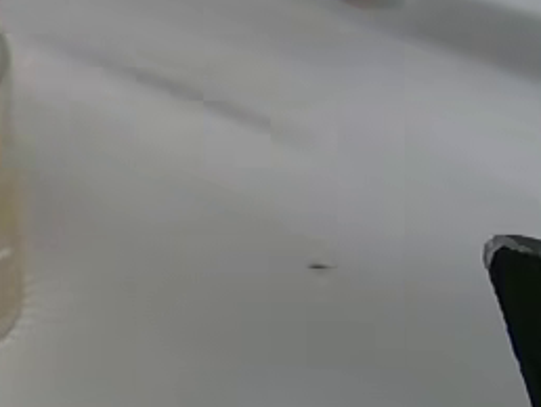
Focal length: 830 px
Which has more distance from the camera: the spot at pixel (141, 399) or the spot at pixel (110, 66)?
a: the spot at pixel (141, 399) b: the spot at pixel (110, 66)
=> b
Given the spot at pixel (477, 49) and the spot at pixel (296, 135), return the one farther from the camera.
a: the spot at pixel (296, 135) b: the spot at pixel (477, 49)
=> b
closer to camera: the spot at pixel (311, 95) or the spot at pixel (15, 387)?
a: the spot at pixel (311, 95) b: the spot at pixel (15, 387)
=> b
